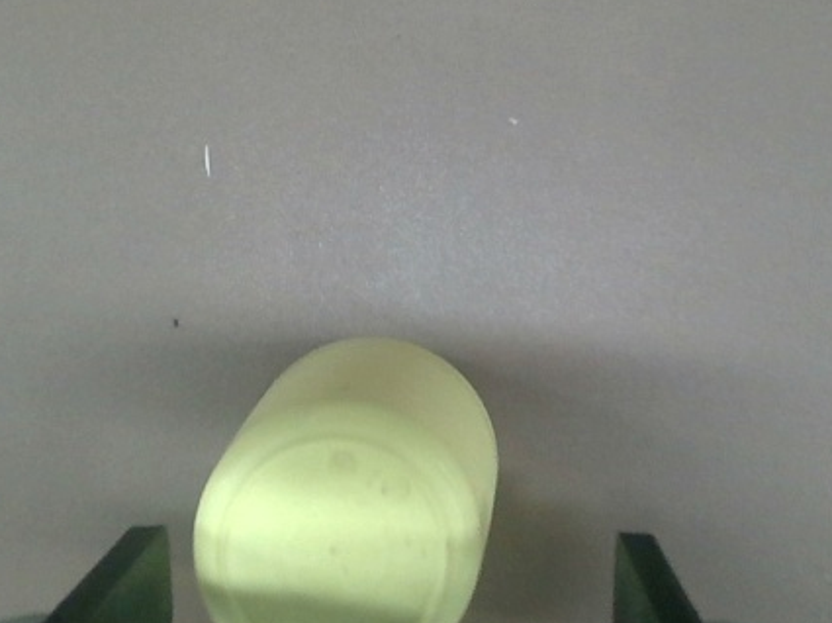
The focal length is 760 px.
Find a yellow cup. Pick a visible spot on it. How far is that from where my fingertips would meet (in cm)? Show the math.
Where the fingertips would meet: pixel (399, 551), depth ~ 16.4 cm
Yellow cup: pixel (347, 502), depth ~ 13.6 cm
Ahead = object depth - fingertip depth = 13.6 - 16.4 = -2.8 cm
Right of the fingertips ~ -0.7 cm
Down from the fingertips ~ -1.9 cm
Straight-line distance = sqrt(ahead**2 + right**2 + down**2) = sqrt((-2.8)**2 + (-0.7)**2 + (-1.9)**2) = 3.5 cm
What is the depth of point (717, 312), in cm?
22.8
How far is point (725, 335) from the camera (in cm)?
22.8
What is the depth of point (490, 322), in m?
0.228
